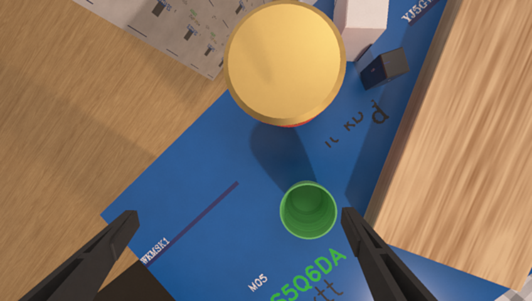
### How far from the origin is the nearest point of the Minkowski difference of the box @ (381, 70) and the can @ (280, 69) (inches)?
1.2 in

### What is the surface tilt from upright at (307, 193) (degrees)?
90 deg

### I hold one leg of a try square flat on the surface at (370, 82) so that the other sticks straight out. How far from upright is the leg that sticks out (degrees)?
90 deg

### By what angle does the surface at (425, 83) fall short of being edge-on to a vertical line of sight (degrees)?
0 deg

